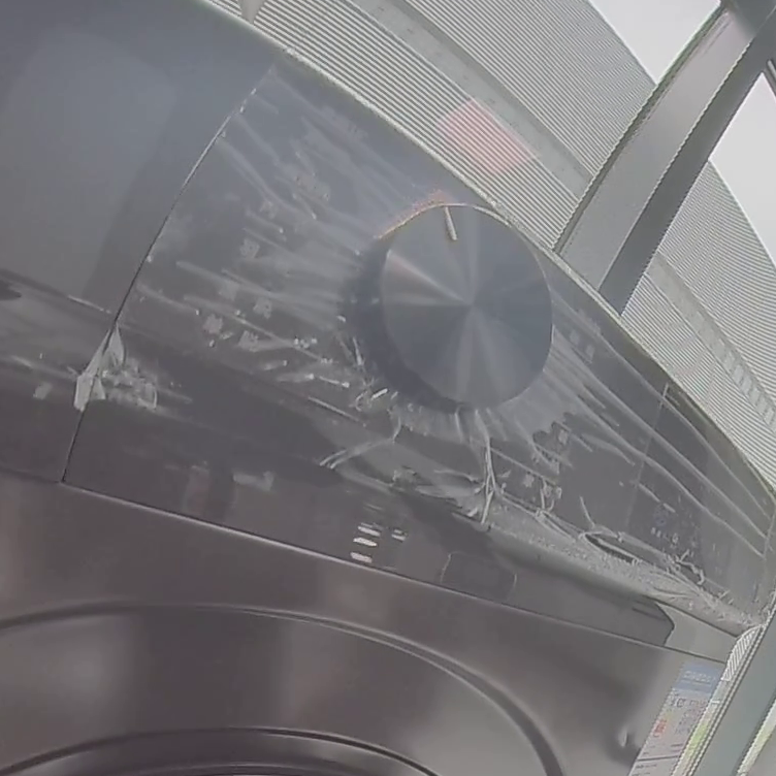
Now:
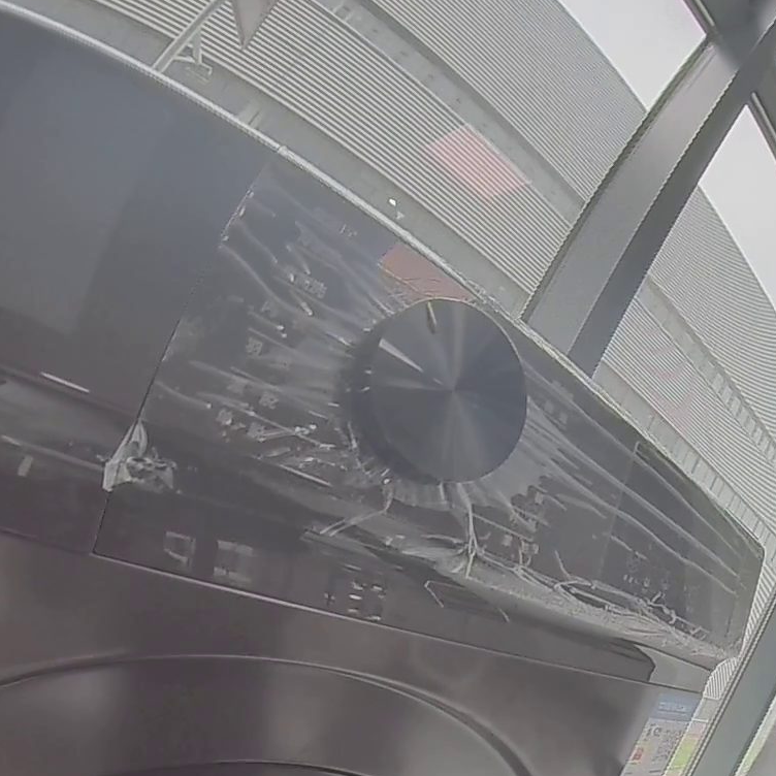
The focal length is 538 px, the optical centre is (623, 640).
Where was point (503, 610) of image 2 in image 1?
[523, 560]
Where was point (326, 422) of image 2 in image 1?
[329, 335]
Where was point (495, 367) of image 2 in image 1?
[520, 279]
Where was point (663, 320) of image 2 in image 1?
[673, 297]
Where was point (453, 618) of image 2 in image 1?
[468, 568]
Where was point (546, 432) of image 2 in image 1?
[571, 365]
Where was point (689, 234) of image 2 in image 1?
[701, 209]
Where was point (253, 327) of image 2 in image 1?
[249, 228]
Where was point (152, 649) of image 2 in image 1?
[130, 594]
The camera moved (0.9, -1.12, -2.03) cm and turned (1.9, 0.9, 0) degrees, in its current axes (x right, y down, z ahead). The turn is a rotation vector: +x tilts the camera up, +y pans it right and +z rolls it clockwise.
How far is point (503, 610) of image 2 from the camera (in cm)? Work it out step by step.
In image 1: (523, 560)
Lens distortion: small
Corrected for the turn = (523, 560) rotated by (-1.9, -0.9, 0) degrees = (515, 578)
Disparity in y = 578 - 610 = -32 px
Pixels from centre = 578 - 640 = -62 px
Depth = (focal length × move down - pixels from centre × move ahead) / disparity = (538 × (-1.12) - (-62) × (-2.03)) / (-32) = (-602.56 - 125.86) / (-32) = -728.42 / (-32) = 22.8 cm
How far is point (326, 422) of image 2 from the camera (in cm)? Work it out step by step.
In image 1: (329, 335)
Lens distortion: too large to triangulate
Depth ≈ 13.9 cm
